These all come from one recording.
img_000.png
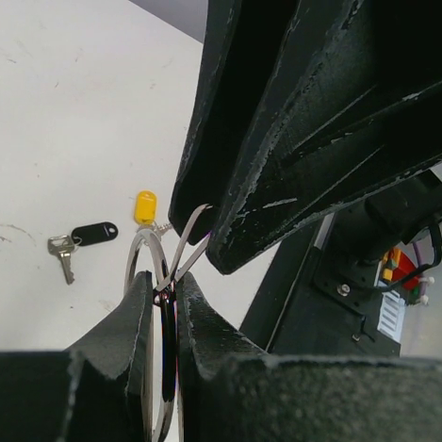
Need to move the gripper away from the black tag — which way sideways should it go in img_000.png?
Right.

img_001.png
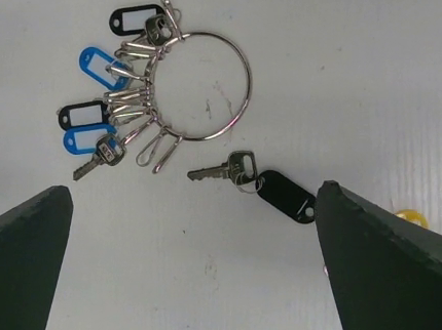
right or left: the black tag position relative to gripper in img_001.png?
Right.

